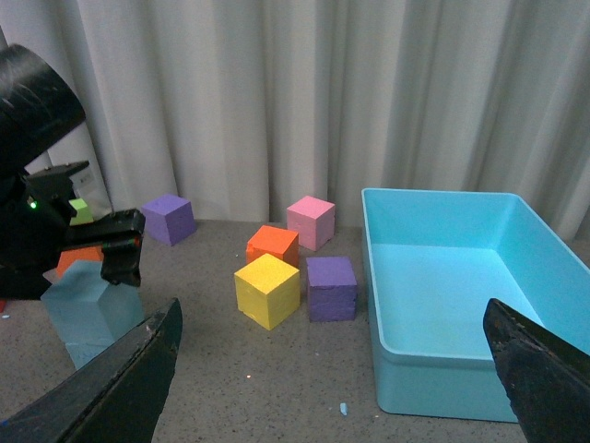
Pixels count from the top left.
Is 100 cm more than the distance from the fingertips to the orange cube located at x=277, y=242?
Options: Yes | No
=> Yes
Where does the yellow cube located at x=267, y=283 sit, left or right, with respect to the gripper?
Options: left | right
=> left
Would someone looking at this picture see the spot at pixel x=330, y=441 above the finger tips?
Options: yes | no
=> no
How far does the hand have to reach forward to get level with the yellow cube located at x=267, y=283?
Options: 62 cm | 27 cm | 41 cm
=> 27 cm
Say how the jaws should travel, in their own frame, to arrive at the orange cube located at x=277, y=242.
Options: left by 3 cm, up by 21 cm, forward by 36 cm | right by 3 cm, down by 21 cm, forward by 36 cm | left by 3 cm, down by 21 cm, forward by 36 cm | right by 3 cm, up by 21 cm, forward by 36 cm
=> left by 3 cm, down by 21 cm, forward by 36 cm
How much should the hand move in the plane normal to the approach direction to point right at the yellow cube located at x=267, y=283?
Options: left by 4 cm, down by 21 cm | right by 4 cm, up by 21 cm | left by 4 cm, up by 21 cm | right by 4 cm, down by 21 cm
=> left by 4 cm, down by 21 cm
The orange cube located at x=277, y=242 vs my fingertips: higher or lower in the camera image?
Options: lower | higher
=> higher
